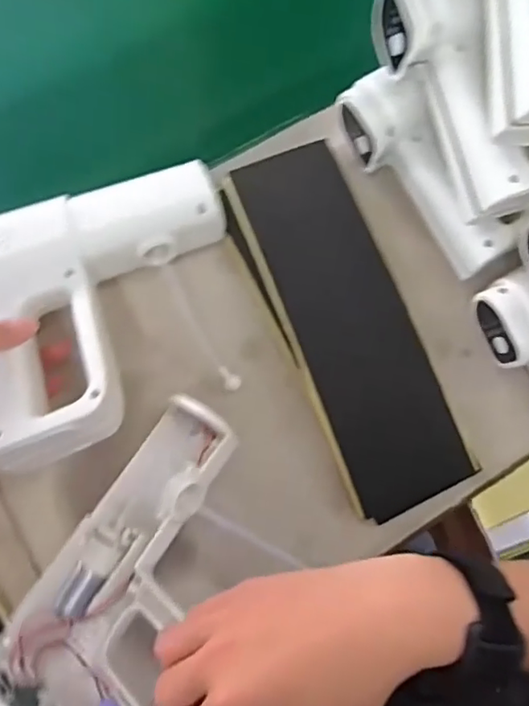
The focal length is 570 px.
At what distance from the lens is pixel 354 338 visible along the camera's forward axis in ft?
1.472

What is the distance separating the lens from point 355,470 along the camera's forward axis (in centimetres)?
44.4

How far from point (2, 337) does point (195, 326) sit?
136 millimetres

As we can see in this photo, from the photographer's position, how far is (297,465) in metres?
0.448

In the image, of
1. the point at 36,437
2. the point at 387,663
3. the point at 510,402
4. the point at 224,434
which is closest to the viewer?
the point at 387,663

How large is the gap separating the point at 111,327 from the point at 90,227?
3.20 inches

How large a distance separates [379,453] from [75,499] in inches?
9.24

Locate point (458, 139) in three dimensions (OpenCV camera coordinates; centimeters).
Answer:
(13.7, -15.1, 39.1)

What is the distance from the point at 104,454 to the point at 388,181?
12.68 inches

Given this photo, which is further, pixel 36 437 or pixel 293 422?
pixel 293 422

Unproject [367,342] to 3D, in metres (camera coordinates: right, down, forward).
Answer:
(0.082, -0.008, 0.447)

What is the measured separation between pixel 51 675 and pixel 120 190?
33.8 centimetres

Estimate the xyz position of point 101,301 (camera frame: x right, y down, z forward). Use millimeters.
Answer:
(-128, -41, 458)

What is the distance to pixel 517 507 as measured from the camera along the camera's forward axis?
0.992m

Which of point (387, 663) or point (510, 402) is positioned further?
point (510, 402)

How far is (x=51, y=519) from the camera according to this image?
440 millimetres

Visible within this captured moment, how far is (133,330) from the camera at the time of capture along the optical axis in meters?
0.459

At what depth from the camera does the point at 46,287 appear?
41.9 centimetres

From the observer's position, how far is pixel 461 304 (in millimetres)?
461

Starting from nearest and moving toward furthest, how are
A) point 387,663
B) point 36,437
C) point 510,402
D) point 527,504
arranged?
point 387,663 → point 36,437 → point 510,402 → point 527,504

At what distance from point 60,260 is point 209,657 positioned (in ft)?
0.931

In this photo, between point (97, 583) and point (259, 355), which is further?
point (259, 355)

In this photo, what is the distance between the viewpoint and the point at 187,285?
0.453 m
